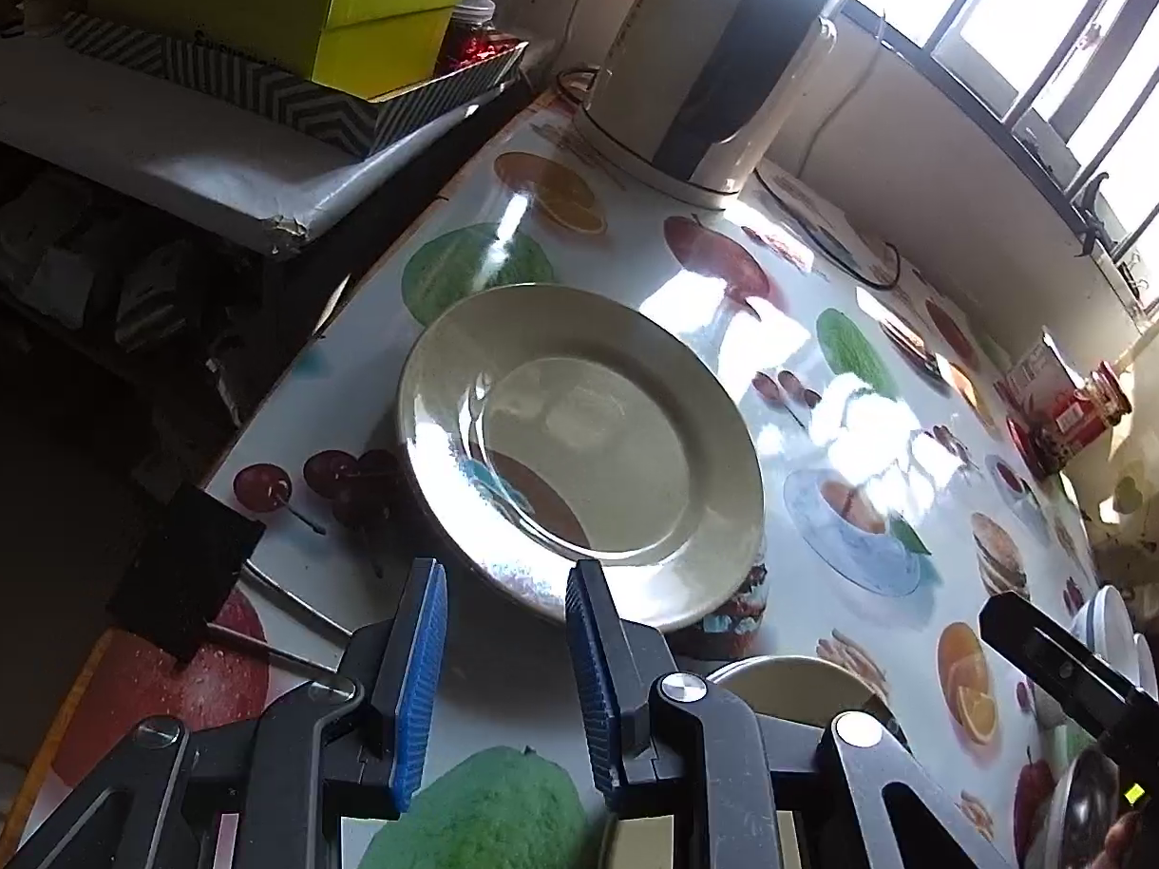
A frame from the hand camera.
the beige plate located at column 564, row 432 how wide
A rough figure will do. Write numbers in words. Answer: fourteen centimetres
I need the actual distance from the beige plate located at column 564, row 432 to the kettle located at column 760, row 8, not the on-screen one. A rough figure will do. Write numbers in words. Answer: twenty-six centimetres
